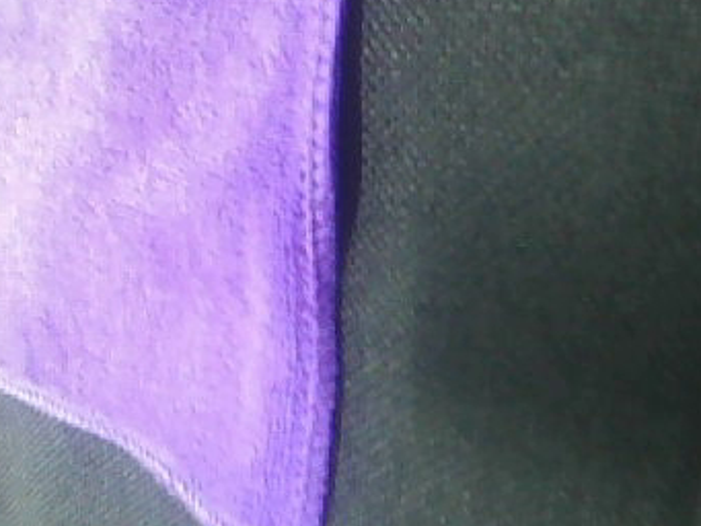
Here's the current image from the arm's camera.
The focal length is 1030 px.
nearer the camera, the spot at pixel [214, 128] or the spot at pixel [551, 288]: spot at pixel [551, 288]
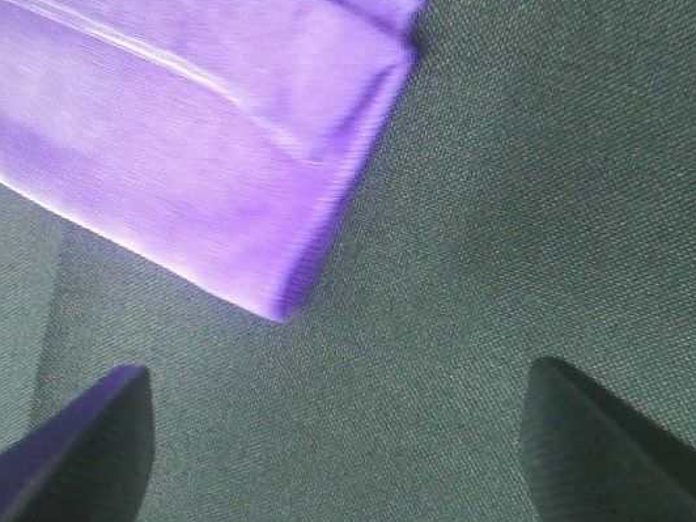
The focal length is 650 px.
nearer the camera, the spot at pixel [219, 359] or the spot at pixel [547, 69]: spot at pixel [547, 69]
